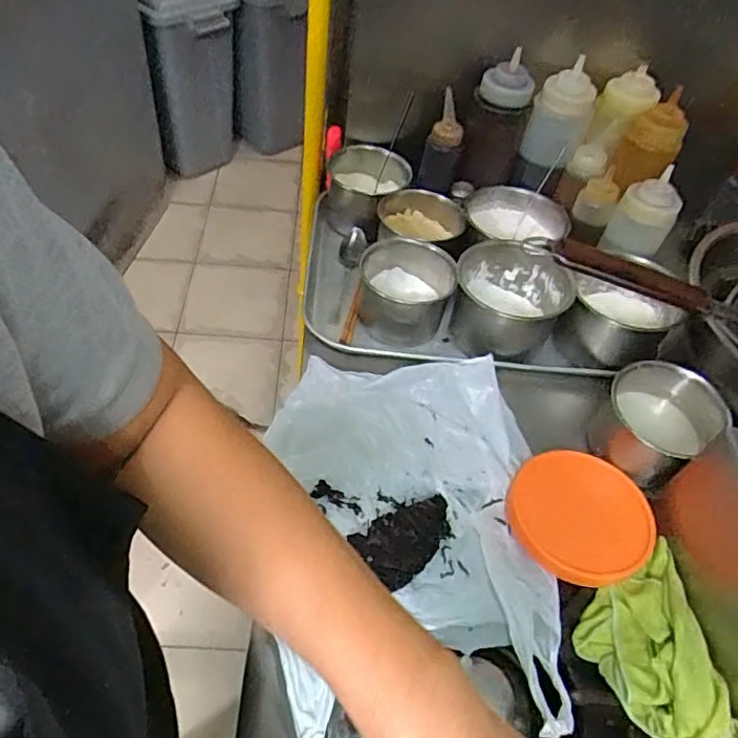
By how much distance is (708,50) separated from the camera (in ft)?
2.635

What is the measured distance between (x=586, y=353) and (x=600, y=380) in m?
0.040

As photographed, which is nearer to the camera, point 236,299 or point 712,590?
point 712,590

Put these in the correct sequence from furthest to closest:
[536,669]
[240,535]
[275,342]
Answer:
1. [275,342]
2. [536,669]
3. [240,535]

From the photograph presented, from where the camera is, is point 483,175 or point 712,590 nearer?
point 712,590

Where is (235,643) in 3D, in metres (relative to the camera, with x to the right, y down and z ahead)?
(-0.276, 0.566, 1.197)

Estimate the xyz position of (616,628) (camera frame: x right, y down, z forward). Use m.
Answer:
(0.233, 0.245, 0.569)

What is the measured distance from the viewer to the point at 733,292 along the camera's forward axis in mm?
743

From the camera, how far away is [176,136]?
1.904 m

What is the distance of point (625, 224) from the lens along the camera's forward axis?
2.450 ft

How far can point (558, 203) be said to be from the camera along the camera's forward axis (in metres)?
0.827

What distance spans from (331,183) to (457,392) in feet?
1.176

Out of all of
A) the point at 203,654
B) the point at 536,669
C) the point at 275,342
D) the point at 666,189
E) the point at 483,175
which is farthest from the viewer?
the point at 275,342

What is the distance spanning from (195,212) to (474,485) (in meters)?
1.637

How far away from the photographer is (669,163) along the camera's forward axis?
0.713 metres

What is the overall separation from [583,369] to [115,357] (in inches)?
23.56

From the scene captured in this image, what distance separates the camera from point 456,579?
22.68 inches

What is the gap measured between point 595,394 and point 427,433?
0.240 metres

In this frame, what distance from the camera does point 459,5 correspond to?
0.774m

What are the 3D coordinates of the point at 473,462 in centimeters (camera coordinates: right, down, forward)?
(11.3, 10.3, 65.7)

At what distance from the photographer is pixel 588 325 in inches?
29.71

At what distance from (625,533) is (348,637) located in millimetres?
407

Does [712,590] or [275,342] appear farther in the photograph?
[275,342]
